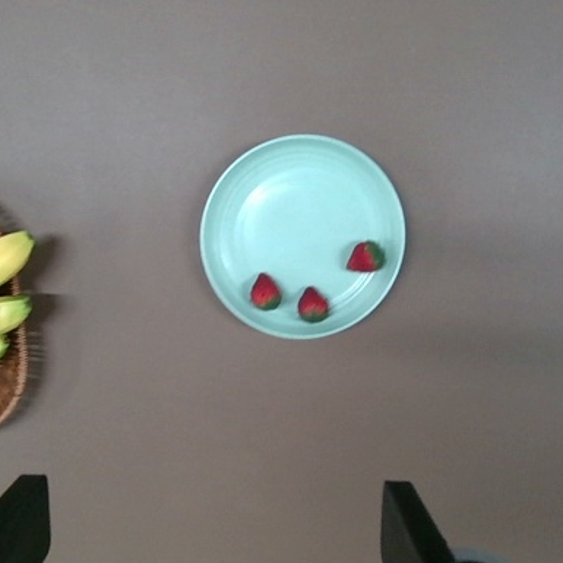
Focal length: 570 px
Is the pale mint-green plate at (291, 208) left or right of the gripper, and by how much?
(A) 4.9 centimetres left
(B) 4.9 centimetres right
B
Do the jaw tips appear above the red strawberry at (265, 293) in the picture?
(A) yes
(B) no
B
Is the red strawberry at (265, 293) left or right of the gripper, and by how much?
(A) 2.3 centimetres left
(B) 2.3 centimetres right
B
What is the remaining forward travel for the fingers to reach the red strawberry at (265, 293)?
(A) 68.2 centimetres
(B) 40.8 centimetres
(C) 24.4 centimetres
B
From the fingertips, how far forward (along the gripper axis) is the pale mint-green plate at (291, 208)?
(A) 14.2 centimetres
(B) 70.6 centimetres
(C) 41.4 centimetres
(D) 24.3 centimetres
C
